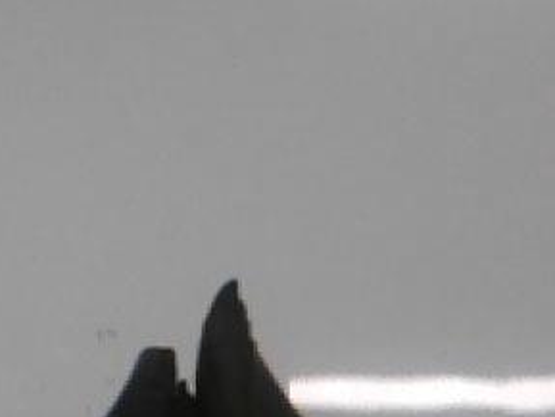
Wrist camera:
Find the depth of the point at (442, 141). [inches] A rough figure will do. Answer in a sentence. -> Relative to the camera, the point at (442, 141) sits at a depth of 18 in.
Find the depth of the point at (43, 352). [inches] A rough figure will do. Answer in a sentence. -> From the lens, the point at (43, 352) is about 17 in away.
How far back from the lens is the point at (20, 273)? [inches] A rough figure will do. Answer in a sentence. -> The point at (20, 273) has a depth from the camera of 17 in.
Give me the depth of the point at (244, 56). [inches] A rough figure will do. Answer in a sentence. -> The z-distance from the camera to the point at (244, 56) is 18 in.
